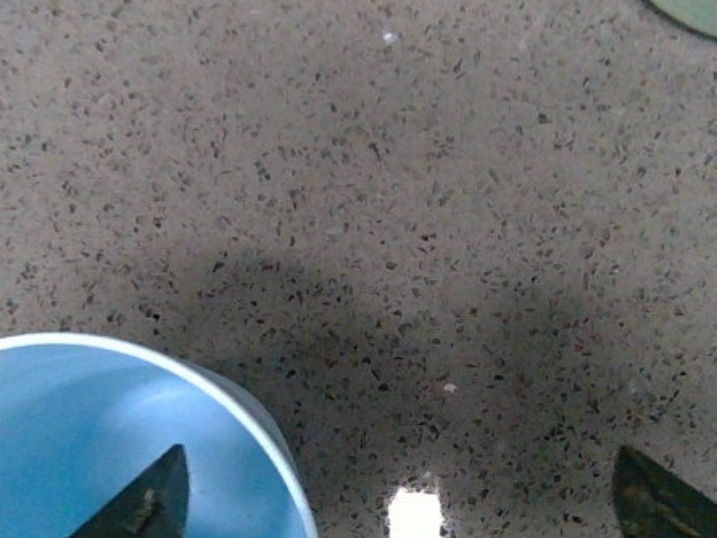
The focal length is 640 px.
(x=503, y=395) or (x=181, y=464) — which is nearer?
(x=181, y=464)

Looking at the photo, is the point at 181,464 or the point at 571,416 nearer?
the point at 181,464

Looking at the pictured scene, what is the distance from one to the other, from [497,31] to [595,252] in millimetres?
68

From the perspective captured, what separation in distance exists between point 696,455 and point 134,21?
19.6cm

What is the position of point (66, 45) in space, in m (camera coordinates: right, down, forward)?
(-0.081, -0.062, 0.180)

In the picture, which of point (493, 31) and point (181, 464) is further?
point (493, 31)

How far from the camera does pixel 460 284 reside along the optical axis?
0.176 metres

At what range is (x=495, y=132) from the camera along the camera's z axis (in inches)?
7.18

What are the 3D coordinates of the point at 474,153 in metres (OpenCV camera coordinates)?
(0.032, -0.031, 0.181)

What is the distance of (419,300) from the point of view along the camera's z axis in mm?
175

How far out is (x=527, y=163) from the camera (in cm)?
18.2

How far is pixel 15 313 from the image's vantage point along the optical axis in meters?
0.169

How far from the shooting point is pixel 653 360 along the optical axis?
0.176 meters

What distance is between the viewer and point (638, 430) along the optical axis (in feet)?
0.569

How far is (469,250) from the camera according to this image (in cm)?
17.8

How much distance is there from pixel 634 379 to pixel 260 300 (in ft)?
0.341

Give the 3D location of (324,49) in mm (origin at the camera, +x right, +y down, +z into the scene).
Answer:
(-10, -61, 183)

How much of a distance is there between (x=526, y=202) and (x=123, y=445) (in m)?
0.127

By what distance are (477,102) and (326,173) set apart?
0.047m

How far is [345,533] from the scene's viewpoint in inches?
6.53
